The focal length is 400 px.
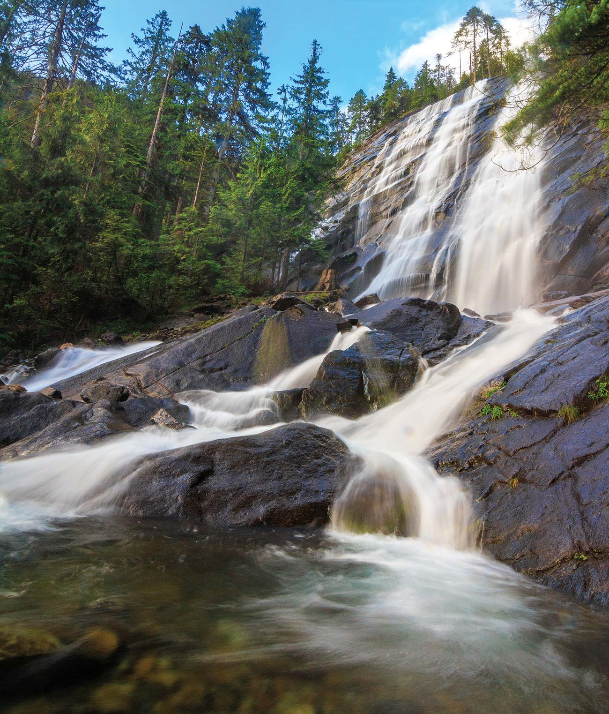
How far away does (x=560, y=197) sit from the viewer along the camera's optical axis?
48.8 ft

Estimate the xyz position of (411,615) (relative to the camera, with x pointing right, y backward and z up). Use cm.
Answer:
(75, -280, -180)

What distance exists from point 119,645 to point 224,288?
1790 centimetres

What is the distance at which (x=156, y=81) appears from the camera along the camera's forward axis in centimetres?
2386

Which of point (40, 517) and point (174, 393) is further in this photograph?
point (174, 393)

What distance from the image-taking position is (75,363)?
13.0 m

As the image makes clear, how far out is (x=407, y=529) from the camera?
14.6 feet

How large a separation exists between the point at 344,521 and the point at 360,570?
0.92 m

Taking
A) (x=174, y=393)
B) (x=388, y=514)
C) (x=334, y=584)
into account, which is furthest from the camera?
(x=174, y=393)

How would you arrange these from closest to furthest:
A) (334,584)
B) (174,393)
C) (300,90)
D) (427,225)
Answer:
(334,584) → (174,393) → (427,225) → (300,90)

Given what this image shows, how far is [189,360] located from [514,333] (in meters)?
7.83

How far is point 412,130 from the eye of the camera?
98.4 ft

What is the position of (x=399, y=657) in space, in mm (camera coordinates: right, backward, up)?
(513, -2176, -1623)

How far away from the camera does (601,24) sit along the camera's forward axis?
6.35m

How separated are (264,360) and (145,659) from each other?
8609 mm

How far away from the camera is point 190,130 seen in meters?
23.9

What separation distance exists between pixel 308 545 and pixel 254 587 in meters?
1.10

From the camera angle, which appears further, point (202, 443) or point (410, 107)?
point (410, 107)

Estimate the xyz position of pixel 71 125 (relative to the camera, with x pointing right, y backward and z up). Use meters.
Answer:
(-9.16, -15.80, 9.08)

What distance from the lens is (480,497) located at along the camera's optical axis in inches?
170

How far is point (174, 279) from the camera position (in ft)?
57.4

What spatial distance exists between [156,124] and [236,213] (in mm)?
7773

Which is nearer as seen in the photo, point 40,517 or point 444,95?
point 40,517
